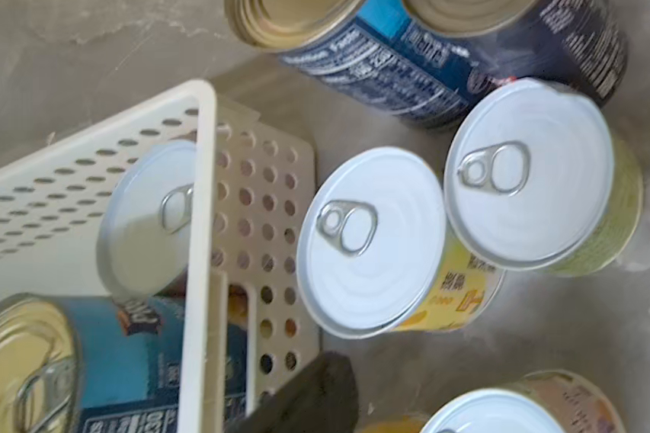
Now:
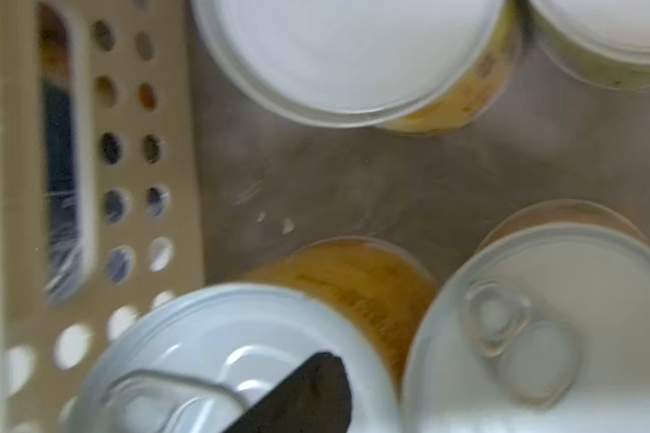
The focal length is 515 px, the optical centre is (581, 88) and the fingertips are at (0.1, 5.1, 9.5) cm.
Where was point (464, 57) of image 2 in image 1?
[426, 280]
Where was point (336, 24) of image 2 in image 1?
[363, 273]
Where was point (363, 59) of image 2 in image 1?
[377, 292]
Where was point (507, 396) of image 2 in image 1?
out of view
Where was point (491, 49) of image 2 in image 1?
[451, 270]
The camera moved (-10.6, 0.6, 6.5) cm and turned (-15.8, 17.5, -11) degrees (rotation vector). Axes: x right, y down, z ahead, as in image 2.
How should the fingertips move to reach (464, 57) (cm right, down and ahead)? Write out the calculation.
Match in image 1: (426, 280)
Lens distortion: small
Without the rotation = (426, 280) rotated by (15.8, -17.5, 11) degrees = (221, 96)
Disparity in x = 221 - 464 = -243 px
Pixels from centre = 221 - 581 = -360 px
Depth = (focal length × move right - pixels from centre × move ahead) / disparity = (515 × (-10.6) - (-360) × 6.5) / (-243) = (-5459 - (-2340)) / (-243) = -3119 / (-243) = 12.8 cm
Right of the camera = (x - centre x) × depth / focal length = (464 - 581) × 12.8 / 515 = -2.9 cm
Down from the camera = (y - centre y) × depth / focal length = (57 - 88) × 12.8 / 515 = -0.8 cm
Offset = (right, down, depth) - fingertips = (-2.9, -0.8, 12.8) - (0.1, 5.1, 9.5) = (-3.0, -5.9, 3.3) cm
Between the fingers? no
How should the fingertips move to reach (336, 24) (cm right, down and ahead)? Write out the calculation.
Match in image 1: (363, 273)
Lens distortion: small
Without the rotation = (363, 273) rotated by (15.8, -17.5, 11) degrees = (137, 78)
Disparity in x = 137 - 336 = -199 px
Pixels from centre = 137 - 581 = -444 px
Depth = (focal length × move right - pixels from centre × move ahead) / disparity = (515 × (-10.6) - (-444) × 6.5) / (-199) = (-5459 - (-2886)) / (-199) = -2573 / (-199) = 12.9 cm
Right of the camera = (x - centre x) × depth / focal length = (336 - 581) × 12.9 / 515 = -6.1 cm
Down from the camera = (y - centre y) × depth / focal length = (24 - 88) × 12.9 / 515 = -1.6 cm
Offset = (right, down, depth) - fingertips = (-6.1, -1.6, 12.9) - (0.1, 5.1, 9.5) = (-6.2, -6.7, 3.4) cm
Between the fingers? no
